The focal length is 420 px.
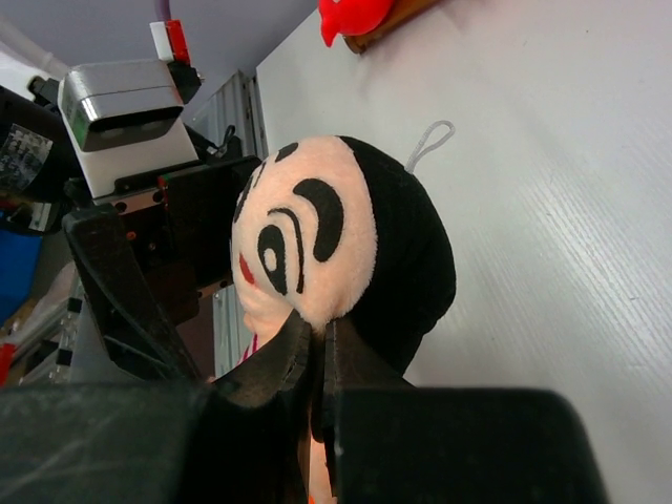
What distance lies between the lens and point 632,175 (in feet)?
0.964

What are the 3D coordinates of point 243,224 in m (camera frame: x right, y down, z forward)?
(-0.033, -0.011, 0.145)

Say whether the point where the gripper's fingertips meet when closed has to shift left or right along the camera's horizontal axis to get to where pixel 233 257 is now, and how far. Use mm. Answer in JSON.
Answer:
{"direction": "left", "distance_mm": 34}

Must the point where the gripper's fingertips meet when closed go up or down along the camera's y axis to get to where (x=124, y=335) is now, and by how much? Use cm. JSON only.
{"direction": "down", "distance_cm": 2.4}

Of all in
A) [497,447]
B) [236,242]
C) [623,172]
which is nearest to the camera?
[497,447]

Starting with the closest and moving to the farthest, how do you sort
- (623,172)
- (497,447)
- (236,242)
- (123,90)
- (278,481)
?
(497,447) → (278,481) → (236,242) → (123,90) → (623,172)

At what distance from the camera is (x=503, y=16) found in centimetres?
42.8

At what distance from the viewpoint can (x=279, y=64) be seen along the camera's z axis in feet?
2.325

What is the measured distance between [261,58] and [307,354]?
80.8cm

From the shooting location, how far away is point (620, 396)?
0.829 feet

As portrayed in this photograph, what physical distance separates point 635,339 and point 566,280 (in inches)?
2.23

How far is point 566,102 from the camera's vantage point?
34.8cm

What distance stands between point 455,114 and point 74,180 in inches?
13.47

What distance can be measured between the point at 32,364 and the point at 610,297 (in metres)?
1.036

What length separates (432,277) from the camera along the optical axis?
0.496 feet

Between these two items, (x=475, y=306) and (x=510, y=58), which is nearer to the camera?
(x=475, y=306)

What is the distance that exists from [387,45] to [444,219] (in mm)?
286

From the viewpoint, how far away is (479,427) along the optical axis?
3.1cm

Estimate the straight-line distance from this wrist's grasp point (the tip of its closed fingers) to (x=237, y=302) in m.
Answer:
0.405

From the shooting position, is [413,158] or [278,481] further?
[413,158]

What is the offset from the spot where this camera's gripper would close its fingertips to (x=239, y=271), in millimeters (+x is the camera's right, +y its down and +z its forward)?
(-31, -13, 2)

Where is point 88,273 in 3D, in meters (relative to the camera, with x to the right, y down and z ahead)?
(-0.121, 0.009, 0.200)

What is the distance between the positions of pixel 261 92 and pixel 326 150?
0.632 metres

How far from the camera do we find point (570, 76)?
35.4cm

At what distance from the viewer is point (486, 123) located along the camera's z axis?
0.392 m

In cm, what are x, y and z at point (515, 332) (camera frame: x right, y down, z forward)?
(13.1, 5.7, 30.6)

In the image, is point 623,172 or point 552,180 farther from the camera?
point 552,180
